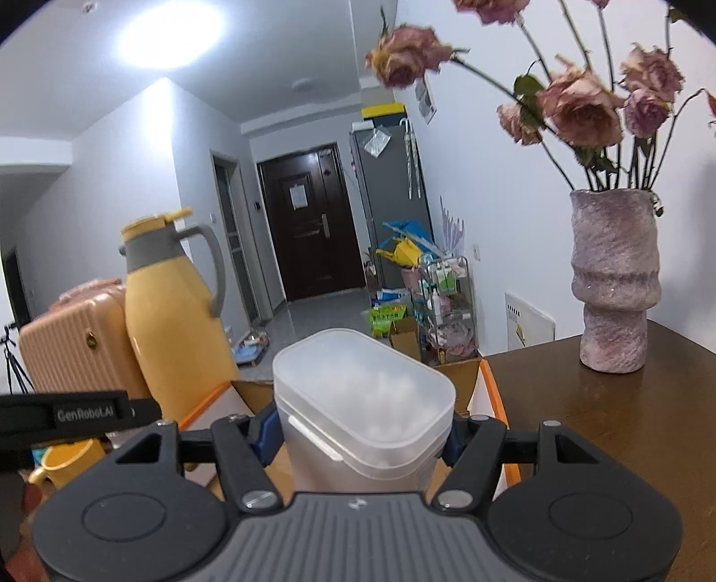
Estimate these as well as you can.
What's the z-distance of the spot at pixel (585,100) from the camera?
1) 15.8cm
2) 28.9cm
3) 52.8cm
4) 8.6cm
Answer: 1) 15.8cm
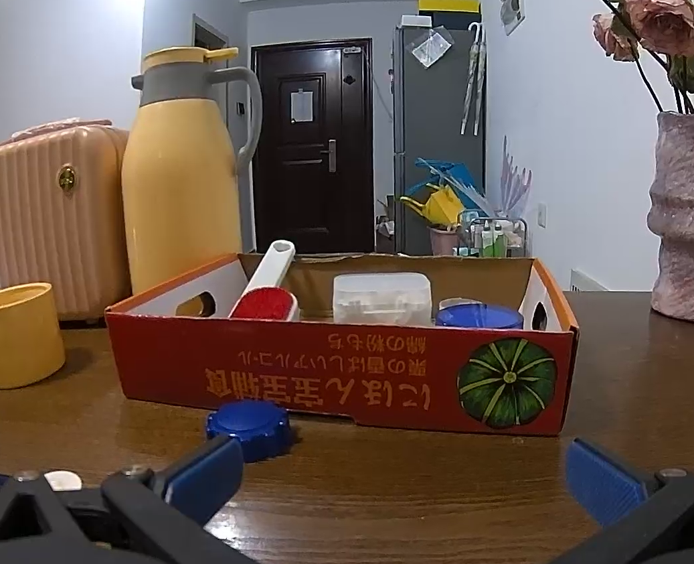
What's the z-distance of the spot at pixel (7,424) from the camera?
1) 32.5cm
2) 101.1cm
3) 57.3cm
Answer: 1) 32.5cm
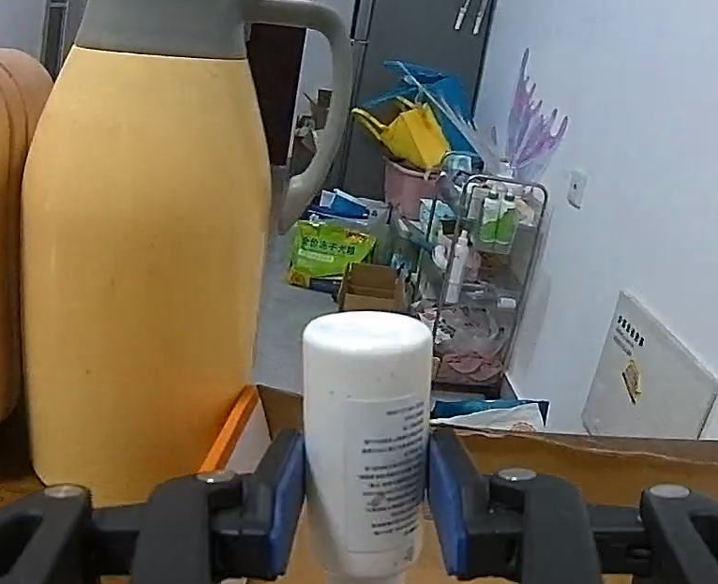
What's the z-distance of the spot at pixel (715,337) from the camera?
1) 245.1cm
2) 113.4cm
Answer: 2) 113.4cm
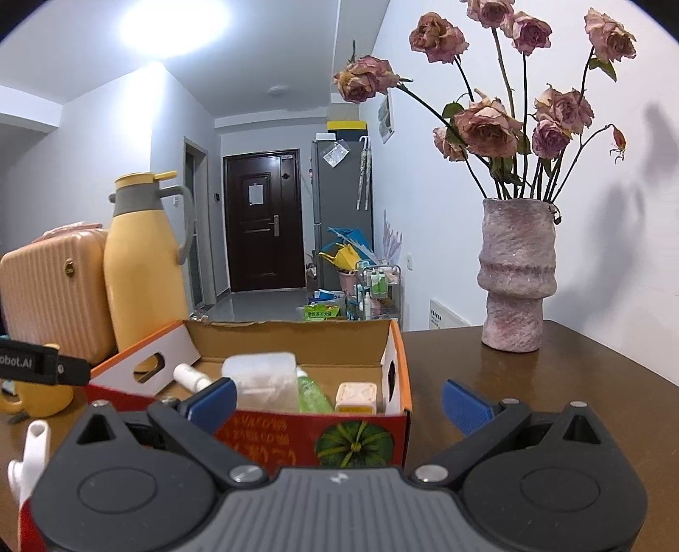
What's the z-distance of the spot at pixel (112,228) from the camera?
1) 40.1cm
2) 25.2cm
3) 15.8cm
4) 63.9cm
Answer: 1) 40.1cm
